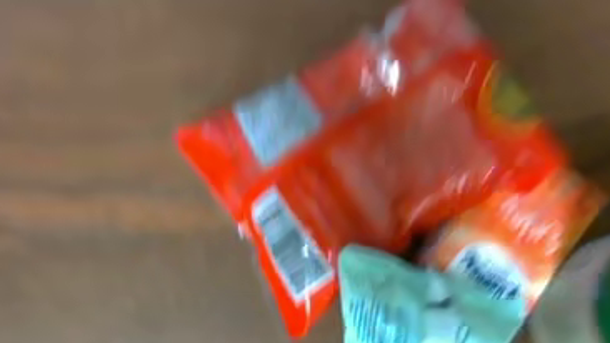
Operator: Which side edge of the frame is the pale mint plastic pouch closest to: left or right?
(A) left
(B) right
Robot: (B)
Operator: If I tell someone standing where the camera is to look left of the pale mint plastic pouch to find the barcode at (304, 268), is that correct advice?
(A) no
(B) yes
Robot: (B)
